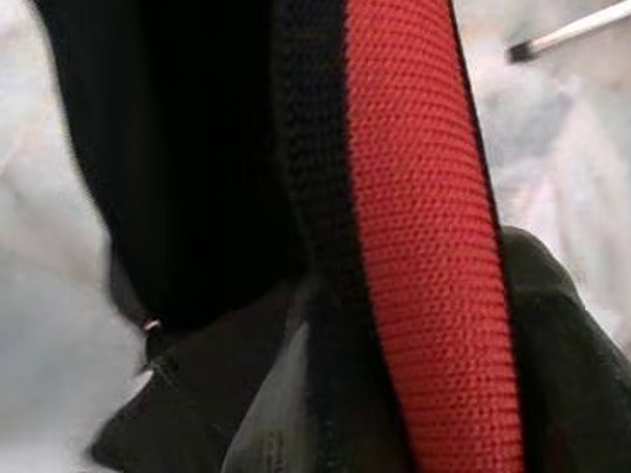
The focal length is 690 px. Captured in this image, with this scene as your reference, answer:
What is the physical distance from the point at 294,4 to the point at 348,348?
32 millimetres

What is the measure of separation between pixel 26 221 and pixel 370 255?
0.780 metres

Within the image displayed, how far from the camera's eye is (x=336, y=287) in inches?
2.57

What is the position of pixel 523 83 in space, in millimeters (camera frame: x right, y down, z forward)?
(297, -217, 987)

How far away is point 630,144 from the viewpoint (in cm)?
102.9

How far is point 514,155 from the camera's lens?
0.965 meters

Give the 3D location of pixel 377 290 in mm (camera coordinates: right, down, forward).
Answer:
(6, 5, 61)

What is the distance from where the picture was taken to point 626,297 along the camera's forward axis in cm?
98.3

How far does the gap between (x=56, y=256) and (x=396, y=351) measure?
2.535 feet

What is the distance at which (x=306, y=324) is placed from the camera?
0.067 m

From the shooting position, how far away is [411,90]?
2.41 inches

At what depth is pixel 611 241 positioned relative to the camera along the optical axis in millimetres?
990

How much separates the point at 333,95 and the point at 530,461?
3.6cm

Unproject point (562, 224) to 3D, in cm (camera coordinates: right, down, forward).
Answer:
(35.1, -1.7, 97.1)

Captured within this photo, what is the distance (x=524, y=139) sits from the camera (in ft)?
3.193

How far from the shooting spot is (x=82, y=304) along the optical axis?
77.5 cm

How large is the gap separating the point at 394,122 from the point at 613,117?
1075 mm
